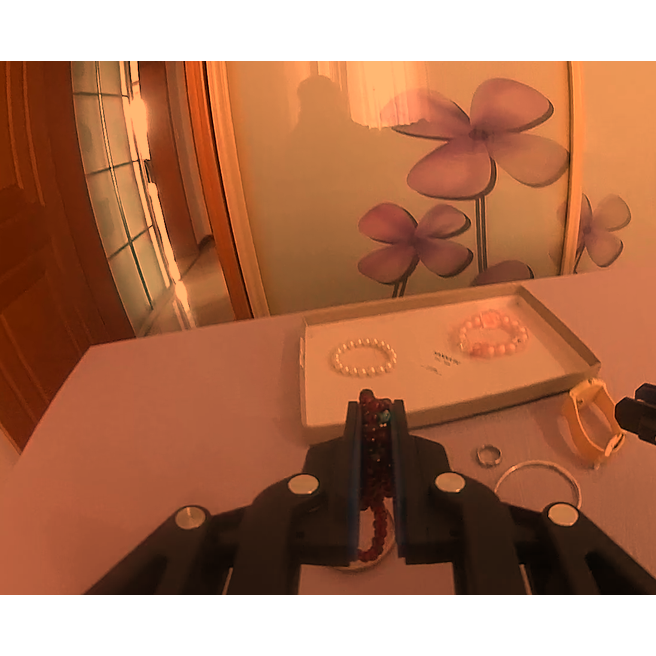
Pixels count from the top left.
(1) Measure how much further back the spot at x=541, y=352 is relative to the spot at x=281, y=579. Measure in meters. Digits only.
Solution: 0.314
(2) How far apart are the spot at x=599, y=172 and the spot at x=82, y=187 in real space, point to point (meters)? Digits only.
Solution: 2.103
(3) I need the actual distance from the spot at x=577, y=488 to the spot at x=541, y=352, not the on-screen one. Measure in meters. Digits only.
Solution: 0.184
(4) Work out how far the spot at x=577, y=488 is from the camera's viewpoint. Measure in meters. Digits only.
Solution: 0.217
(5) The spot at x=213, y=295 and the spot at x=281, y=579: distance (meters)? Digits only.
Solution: 2.712
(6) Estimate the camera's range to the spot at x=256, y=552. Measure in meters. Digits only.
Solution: 0.056
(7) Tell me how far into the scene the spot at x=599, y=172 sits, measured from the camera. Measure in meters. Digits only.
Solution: 0.740
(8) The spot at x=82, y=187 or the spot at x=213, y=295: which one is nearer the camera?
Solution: spot at x=82, y=187
